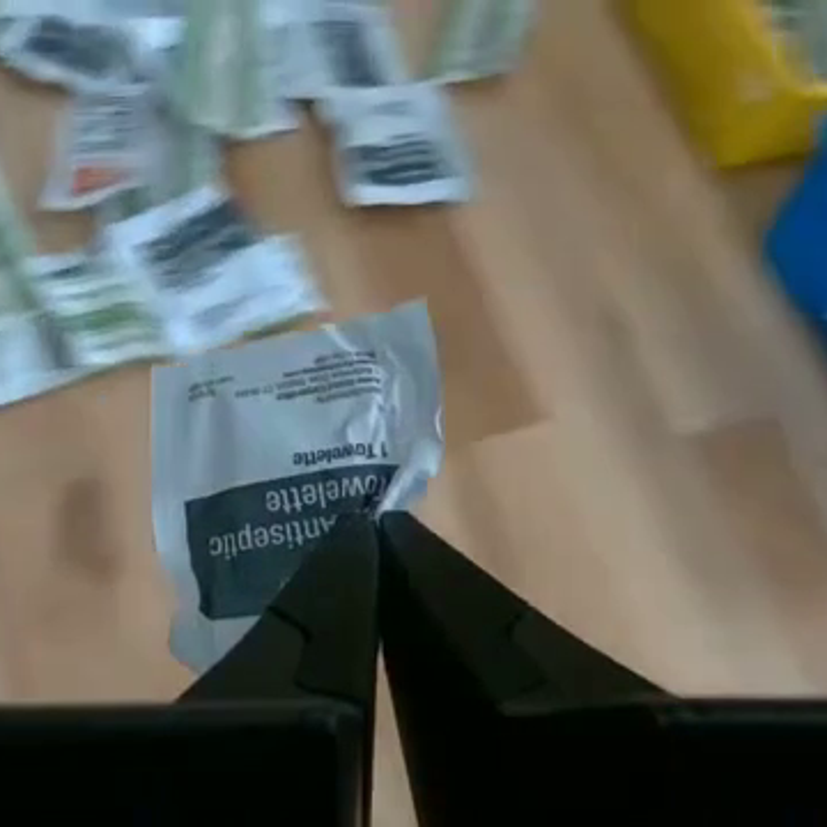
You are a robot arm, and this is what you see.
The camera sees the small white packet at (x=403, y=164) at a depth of 10.9 inches.
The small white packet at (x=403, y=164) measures 1.9 inches across.
